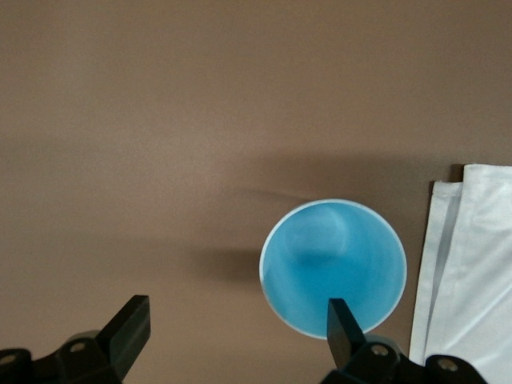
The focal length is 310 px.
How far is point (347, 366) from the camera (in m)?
0.093
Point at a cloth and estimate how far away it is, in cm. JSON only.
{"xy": [462, 310], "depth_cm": 24.1}
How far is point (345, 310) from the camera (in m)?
0.136
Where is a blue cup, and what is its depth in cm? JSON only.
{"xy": [333, 248], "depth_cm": 24.4}
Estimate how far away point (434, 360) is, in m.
0.098
